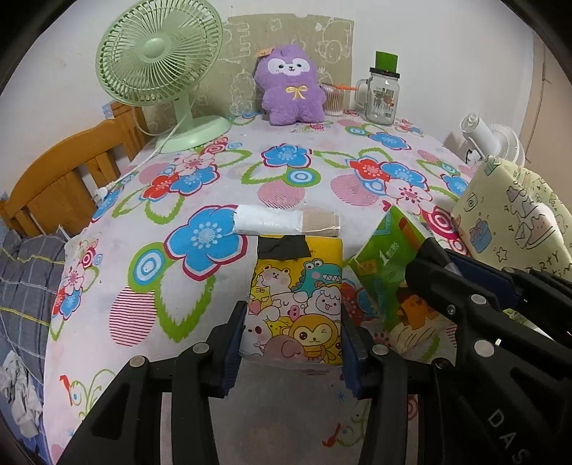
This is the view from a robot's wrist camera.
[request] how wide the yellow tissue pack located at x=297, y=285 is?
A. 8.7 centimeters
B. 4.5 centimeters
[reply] B. 4.5 centimeters
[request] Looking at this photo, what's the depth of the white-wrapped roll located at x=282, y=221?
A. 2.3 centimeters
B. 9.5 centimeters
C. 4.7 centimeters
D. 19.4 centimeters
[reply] D. 19.4 centimeters
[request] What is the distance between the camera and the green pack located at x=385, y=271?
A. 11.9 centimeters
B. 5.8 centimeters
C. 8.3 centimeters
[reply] A. 11.9 centimeters
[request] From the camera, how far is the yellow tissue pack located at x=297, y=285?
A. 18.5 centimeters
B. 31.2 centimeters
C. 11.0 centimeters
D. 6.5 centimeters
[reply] C. 11.0 centimeters
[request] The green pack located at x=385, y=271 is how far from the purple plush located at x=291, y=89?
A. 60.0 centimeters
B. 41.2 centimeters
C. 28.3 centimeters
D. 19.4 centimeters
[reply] B. 41.2 centimeters
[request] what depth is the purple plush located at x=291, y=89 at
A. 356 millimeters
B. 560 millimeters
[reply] A. 356 millimeters
